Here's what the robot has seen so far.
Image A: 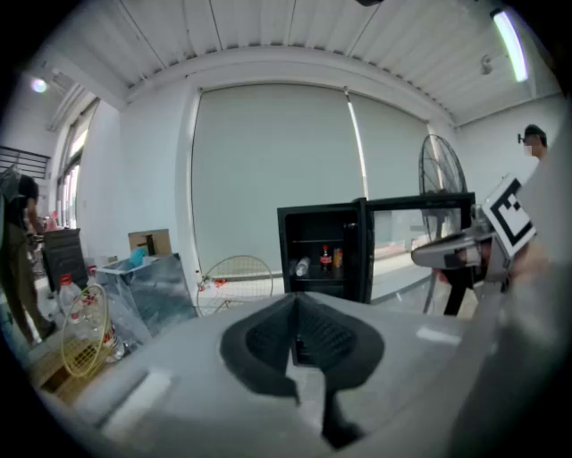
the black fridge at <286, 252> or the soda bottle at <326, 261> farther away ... soda bottle
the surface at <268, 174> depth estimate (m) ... 1.152
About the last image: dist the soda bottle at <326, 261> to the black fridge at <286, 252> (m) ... 0.248
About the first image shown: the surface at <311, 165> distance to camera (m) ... 1.177
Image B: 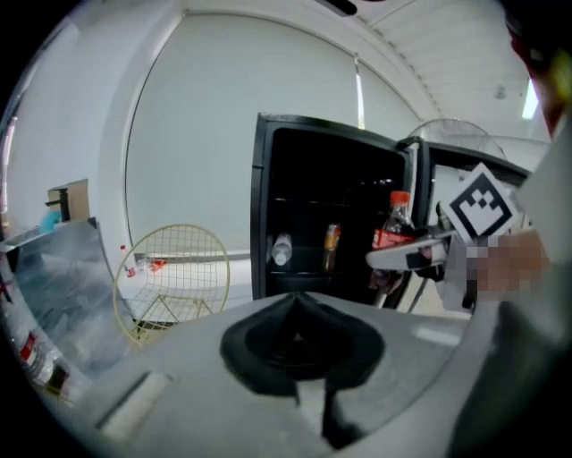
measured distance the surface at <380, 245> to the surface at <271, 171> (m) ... 0.226
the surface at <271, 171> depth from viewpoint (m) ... 0.246
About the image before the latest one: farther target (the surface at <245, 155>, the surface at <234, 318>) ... surface at <245, 155>
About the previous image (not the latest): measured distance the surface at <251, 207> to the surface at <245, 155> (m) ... 0.495
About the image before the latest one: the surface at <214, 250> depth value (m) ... 1.177
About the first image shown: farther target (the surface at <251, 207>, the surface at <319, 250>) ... surface at <251, 207>
